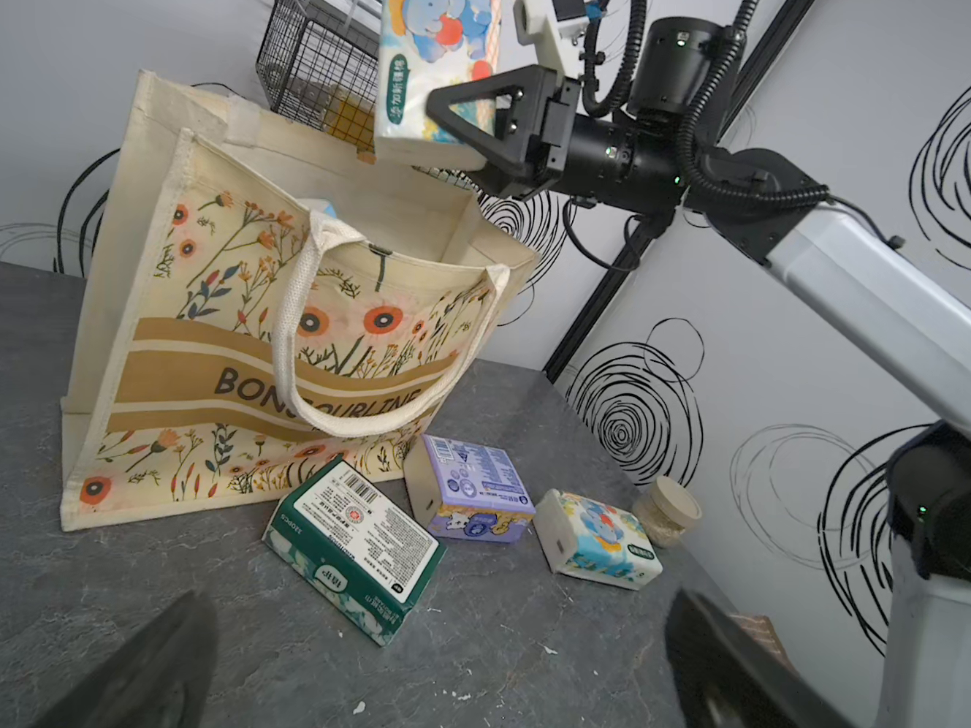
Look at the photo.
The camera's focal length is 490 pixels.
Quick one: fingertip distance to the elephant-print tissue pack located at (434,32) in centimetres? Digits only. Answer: 35.3
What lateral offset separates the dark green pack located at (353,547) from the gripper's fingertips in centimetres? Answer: 7.6 to the left
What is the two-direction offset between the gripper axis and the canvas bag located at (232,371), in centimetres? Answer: 16.8 to the left / 11.6 down
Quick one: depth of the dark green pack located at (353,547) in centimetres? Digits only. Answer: 41.8
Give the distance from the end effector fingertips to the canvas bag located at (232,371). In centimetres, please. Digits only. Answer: 34.1
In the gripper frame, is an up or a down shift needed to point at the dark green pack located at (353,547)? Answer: down
